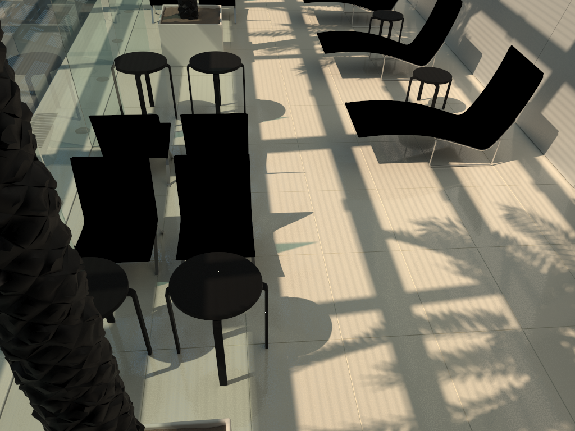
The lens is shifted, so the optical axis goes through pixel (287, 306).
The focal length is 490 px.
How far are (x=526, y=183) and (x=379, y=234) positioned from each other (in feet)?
7.35

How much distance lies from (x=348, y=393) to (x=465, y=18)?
26.6 feet

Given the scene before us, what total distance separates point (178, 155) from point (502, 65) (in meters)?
4.43

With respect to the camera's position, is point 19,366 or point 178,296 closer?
point 19,366

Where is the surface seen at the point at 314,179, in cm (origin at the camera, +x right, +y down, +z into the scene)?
(32, -155, 597)

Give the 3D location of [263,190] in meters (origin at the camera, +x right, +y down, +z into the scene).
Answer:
(-0.29, -1.37, 5.76)

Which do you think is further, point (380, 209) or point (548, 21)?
point (548, 21)

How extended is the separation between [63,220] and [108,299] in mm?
837

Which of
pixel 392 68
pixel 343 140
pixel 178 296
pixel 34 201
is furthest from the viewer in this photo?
pixel 392 68

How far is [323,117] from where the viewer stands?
710 centimetres

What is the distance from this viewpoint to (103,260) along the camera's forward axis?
3700 millimetres

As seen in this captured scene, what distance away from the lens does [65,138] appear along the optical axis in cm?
533

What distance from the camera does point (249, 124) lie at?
22.6ft

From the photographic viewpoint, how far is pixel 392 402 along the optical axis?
12.5 feet

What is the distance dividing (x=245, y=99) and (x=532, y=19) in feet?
14.1

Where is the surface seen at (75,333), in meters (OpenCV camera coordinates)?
(-0.52, 0.07, 1.20)

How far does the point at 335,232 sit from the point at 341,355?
166 centimetres

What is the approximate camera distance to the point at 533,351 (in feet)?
13.8

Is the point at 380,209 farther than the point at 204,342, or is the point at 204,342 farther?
the point at 380,209

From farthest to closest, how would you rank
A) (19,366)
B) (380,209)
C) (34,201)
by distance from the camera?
(380,209)
(19,366)
(34,201)

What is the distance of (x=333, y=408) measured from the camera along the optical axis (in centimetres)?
377

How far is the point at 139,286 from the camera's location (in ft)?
15.1

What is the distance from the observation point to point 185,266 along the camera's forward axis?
3678 mm
